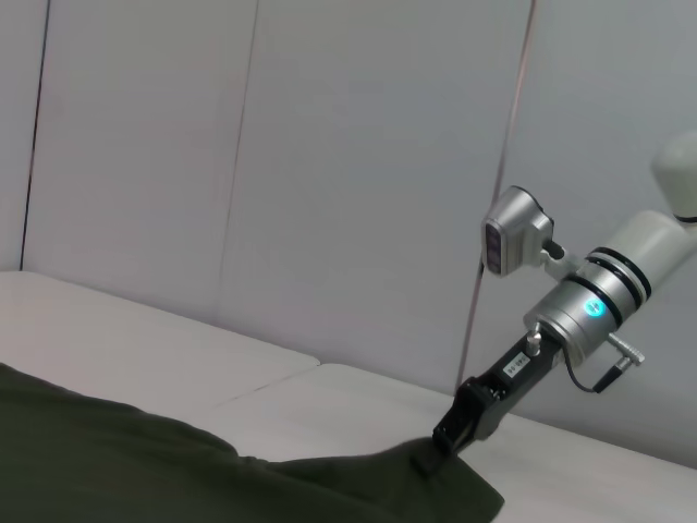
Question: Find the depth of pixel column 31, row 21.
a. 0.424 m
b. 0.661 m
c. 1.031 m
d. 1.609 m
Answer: c.

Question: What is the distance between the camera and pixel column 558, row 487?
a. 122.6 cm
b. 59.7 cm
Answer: b.

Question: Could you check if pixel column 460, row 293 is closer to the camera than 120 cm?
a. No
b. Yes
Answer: b.

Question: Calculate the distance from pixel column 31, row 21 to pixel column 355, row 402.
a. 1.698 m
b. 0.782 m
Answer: b.

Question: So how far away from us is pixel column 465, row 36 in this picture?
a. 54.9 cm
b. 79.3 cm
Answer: b.

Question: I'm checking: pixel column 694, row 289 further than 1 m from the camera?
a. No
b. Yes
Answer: a.

